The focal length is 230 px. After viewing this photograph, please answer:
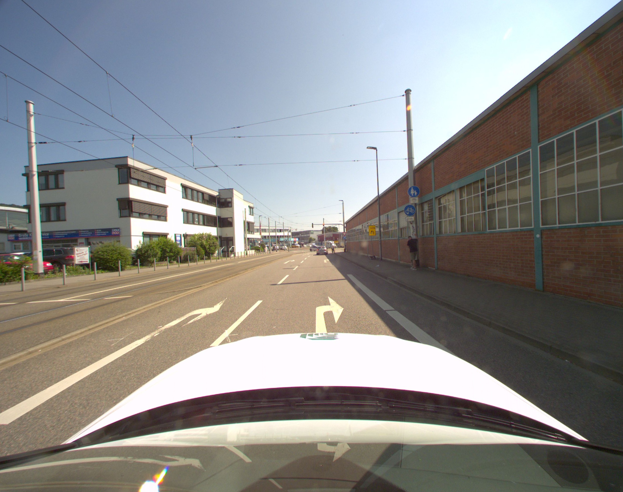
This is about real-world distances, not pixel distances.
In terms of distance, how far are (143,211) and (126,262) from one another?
36.5ft

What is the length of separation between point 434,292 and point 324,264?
13.5 m

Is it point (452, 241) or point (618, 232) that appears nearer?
point (618, 232)

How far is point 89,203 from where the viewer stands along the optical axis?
24763 millimetres

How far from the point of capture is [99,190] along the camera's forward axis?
80.8 feet

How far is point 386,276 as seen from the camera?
10306 mm

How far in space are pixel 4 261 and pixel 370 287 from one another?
17.1 metres

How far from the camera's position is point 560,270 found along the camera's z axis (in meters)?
5.26

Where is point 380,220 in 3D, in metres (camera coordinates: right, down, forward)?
(5.57, -2.04, 20.00)

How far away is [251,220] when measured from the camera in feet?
173

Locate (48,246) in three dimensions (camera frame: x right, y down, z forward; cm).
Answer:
(-3144, 17, 2742)

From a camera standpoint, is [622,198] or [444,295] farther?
[444,295]

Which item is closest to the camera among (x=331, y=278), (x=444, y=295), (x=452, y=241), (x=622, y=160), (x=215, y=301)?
(x=622, y=160)

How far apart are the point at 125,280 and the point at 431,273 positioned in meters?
14.8

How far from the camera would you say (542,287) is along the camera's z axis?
223 inches

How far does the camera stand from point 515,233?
6403 millimetres

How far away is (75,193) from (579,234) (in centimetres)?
3751

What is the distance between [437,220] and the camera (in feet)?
35.4

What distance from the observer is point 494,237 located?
23.6 ft

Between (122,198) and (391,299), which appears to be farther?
(122,198)

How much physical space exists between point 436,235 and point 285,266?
1140cm

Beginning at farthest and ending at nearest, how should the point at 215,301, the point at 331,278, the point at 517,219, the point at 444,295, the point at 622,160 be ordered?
the point at 331,278 → the point at 517,219 → the point at 215,301 → the point at 444,295 → the point at 622,160

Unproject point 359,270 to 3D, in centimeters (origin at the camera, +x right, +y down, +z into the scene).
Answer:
(263, 153, 1397)
